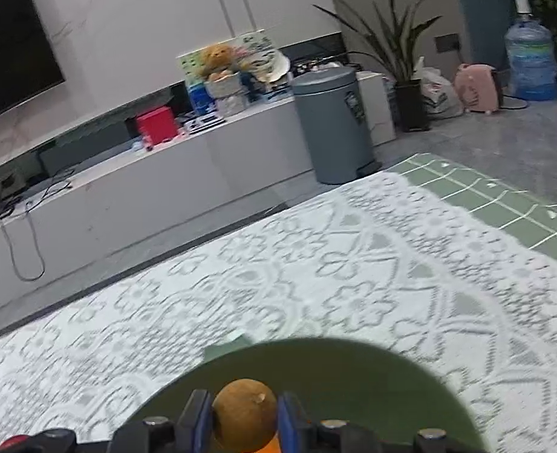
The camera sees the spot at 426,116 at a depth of 1.97 m.
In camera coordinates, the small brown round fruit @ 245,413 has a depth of 0.13 m.
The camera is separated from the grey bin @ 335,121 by 1.58 m.
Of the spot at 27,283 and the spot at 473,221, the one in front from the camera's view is the spot at 473,221.
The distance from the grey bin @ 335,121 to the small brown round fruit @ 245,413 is 1.53 m.
